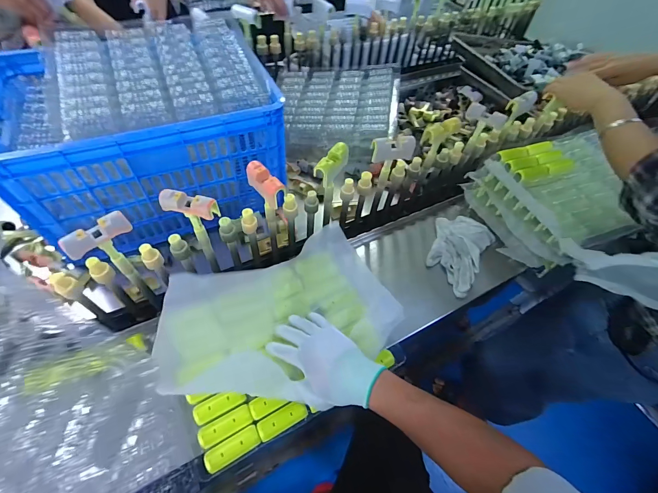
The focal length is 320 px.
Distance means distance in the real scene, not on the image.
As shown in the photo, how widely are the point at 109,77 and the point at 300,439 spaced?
1.308 meters

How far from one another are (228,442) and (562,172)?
0.891 meters

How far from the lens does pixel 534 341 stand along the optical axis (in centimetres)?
84.3

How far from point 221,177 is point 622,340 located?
86.7cm

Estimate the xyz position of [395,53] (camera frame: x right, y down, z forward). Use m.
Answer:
(0.243, -0.712, 1.162)

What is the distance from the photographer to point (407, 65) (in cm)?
122.7

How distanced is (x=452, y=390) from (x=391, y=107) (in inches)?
45.51

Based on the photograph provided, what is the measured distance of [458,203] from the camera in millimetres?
829

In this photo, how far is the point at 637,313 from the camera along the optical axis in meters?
0.572

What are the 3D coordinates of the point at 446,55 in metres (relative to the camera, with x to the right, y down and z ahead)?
(0.473, -0.768, 1.267)

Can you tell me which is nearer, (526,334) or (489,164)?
(489,164)

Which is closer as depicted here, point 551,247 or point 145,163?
point 145,163

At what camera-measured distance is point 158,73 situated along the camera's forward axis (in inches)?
22.99

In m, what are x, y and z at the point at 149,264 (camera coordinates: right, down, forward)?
(-0.274, 0.027, 0.483)

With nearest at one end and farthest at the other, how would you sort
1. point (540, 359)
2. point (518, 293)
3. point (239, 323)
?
point (239, 323)
point (540, 359)
point (518, 293)

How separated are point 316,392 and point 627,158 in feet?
2.061

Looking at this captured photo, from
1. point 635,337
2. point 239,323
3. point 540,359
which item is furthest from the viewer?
point 540,359

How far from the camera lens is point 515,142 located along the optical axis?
77.1 cm

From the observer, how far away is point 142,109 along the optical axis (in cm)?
53.3

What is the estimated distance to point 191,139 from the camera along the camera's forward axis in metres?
0.552

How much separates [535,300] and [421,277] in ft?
4.405

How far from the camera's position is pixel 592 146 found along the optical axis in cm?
73.6
